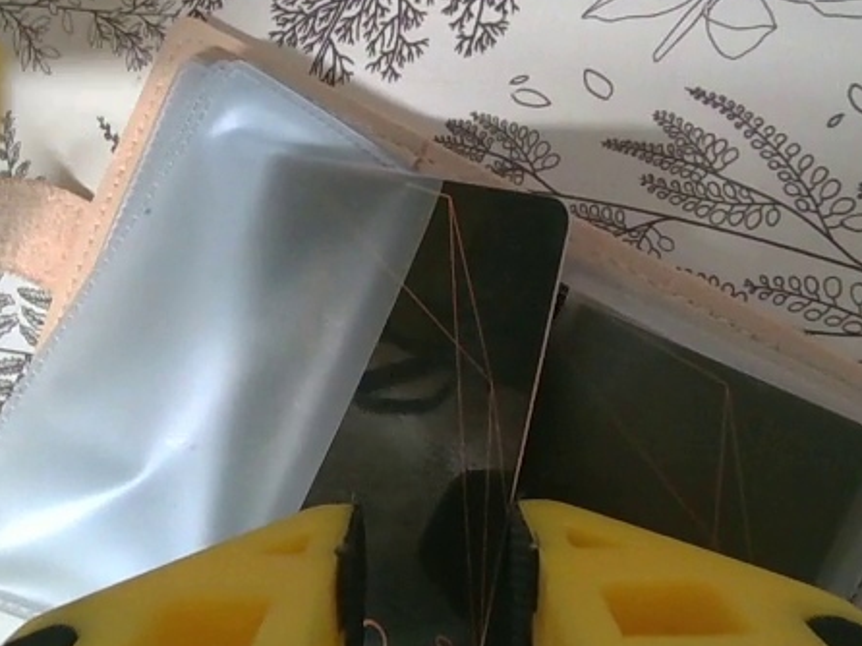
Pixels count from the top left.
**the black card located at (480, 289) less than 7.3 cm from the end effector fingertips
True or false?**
True

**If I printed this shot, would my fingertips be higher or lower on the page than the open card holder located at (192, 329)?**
Lower

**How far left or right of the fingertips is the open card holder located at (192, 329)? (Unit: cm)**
4.3 cm left

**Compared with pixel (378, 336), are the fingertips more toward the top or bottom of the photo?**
Bottom

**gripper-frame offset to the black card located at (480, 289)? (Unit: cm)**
0.6 cm right, 2.5 cm up, 1.8 cm forward

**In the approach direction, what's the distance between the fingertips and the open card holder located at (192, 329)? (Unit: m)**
Around 0.047 m

